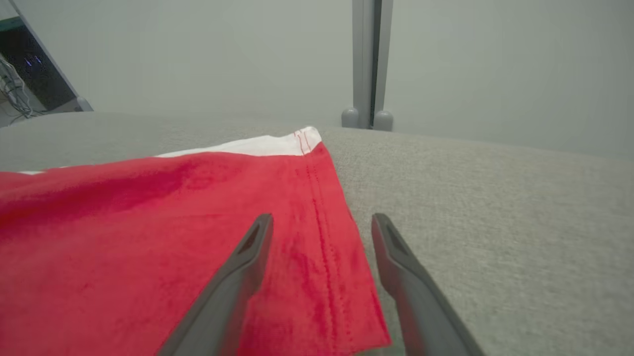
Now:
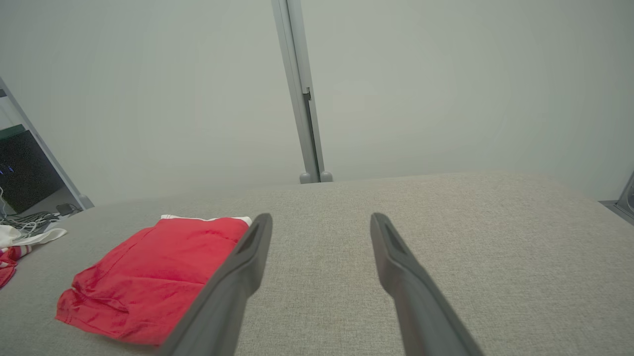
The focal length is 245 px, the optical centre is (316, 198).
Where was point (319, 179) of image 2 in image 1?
[371, 119]
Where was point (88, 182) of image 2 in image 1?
[85, 82]
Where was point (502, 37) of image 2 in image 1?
out of view
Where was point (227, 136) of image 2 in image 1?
[241, 29]
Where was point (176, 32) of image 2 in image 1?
out of view
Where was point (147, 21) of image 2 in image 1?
out of view
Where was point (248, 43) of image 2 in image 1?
out of view
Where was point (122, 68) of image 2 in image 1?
out of view
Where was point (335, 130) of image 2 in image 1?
[421, 36]
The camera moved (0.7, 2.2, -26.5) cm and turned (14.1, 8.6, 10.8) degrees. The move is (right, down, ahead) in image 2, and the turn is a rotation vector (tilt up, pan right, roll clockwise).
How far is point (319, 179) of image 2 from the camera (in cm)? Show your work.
In image 1: (371, 119)
Lens distortion: small
With the camera's turn undone = (371, 119) rotated by (-14.1, -8.6, -10.8) degrees = (322, 178)
Parallax in x = 322 - 319 = 3 px, too small to triangulate
Depth ~ 86.2 cm
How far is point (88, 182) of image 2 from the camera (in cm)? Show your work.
In image 1: (85, 82)
Lens distortion: too large to triangulate
Depth ~ 97.8 cm
